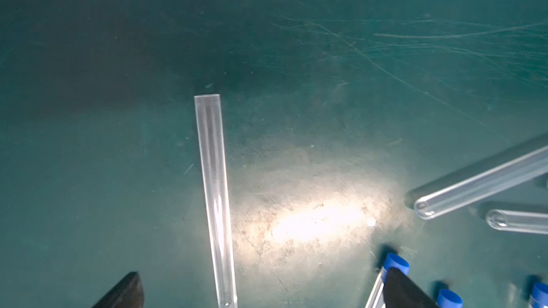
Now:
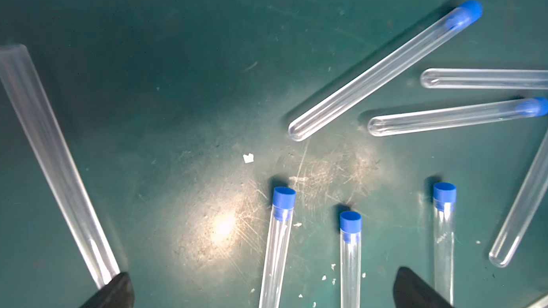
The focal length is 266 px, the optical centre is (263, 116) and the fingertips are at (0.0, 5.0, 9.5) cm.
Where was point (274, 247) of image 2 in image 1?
[371, 306]
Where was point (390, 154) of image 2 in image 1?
[498, 245]
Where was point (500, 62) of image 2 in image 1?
out of view
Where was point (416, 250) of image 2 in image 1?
out of view
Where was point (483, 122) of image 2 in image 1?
out of view
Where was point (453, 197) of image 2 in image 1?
out of view
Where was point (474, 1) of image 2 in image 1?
out of view
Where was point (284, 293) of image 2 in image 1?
out of view
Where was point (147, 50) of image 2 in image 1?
[312, 112]
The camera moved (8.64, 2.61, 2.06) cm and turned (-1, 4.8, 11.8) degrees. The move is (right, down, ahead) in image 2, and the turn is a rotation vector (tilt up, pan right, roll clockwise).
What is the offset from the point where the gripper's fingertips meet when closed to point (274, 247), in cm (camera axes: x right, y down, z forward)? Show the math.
In image 1: (371, 306)
Lens distortion: small
With the camera's turn undone = (371, 306) rotated by (1, -4.8, -11.8) degrees = (379, 270)
Shift in x = 379 - 274 = 105 px
Pixels from centre = 379 - 263 = 116 px
Depth = (focal length * move right - pixels from centre * move ahead) / shift = (266 * 8.64 - 116 * 2.06) / 105 = (2298.24 - 238.96) / 105 = 2059.28 / 105 = 19.6 cm
Right of the camera ≈ 0.9 cm
Down from the camera ≈ 9.1 cm
From the fingertips = (right, down, depth) - fingertips = (0.9, 9.1, 19.6) - (0.0, 5.0, 9.5) = (0.9, 4.1, 10.1) cm
Is that point where the fingertips would close? no
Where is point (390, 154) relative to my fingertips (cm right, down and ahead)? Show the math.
In image 1: (498, 245)
Lens distortion: small
With the camera's turn undone = (498, 245) rotated by (1, -4.8, -11.8) degrees = (478, 186)
Shift in x = 478 - 390 = 88 px
Pixels from centre = 478 - 263 = 215 px
Depth = (focal length * move right - pixels from centre * move ahead) / shift = (266 * 8.64 - 215 * 2.06) / 88 = (2298.24 - 442.9) / 88 = 1855.34 / 88 = 21.1 cm
Right of the camera = (x - centre x) * depth / focal length = (390 - 263) * 21.1 / 266 = 10.1 cm
Down from the camera = (y - centre y) * depth / focal length = (154 - 116) * 21.1 / 266 = 3.0 cm
From the fingertips = (right, down, depth) - fingertips = (10.1, 3.0, 21.1) - (0.0, 5.0, 9.5) = (10.1, -2.0, 11.6) cm
Is that point where the fingertips would close? no
